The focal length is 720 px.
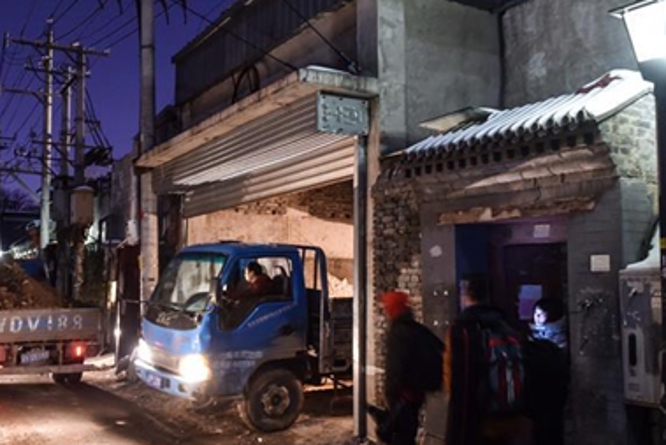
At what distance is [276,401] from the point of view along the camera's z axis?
32.0 feet

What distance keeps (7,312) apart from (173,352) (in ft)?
13.9

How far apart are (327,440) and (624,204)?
194 inches

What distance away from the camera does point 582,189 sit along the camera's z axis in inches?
259

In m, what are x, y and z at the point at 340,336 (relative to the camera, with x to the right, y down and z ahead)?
(0.10, 1.67, 10.52)

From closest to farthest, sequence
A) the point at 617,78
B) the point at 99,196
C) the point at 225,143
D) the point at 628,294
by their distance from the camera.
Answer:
the point at 628,294 < the point at 617,78 < the point at 225,143 < the point at 99,196

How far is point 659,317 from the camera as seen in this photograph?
18.8ft

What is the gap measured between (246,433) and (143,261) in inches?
231

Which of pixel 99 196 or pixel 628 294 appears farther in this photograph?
pixel 99 196

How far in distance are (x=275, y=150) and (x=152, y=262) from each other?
15.0 ft

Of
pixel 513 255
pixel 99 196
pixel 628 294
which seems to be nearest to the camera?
pixel 628 294

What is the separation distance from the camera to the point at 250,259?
32.5 ft

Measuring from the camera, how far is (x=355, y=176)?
9.56 metres

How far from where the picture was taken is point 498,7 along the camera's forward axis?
10.6m

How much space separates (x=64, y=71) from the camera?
91.2 ft

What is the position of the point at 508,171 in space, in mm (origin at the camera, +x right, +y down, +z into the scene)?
(1784, -519, 7264)

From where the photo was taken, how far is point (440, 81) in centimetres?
1007

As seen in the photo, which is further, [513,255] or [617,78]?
[513,255]

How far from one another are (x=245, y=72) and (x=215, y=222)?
3392mm

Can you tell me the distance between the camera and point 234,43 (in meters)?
14.3

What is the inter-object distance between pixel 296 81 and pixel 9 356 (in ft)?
22.8

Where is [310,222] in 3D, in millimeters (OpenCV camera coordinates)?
(-496, -3, 15597)

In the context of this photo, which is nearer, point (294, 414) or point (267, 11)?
point (294, 414)
